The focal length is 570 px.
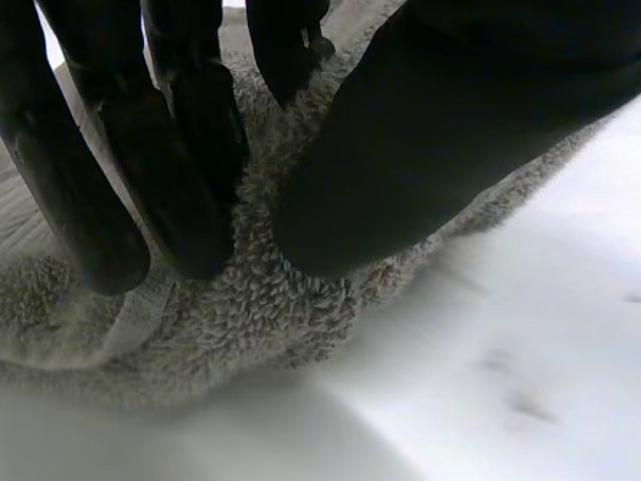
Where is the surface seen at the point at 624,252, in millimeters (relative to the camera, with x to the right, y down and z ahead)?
(122, 5, 240)

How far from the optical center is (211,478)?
0.177 metres

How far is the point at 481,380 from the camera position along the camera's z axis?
20.0 cm

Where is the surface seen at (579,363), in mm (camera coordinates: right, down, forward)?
(92, 44, 208)

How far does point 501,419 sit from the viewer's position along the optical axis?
191 mm

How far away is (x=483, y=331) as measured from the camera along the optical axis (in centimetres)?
21.4

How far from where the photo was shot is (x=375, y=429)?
188 mm

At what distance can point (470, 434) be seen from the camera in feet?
0.612

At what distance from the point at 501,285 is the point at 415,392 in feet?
0.197

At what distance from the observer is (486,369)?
0.203 m

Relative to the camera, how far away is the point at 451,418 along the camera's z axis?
0.190 m

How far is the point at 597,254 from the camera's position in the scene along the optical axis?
242mm

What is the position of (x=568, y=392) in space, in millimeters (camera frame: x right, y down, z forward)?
(85, 53, 200)
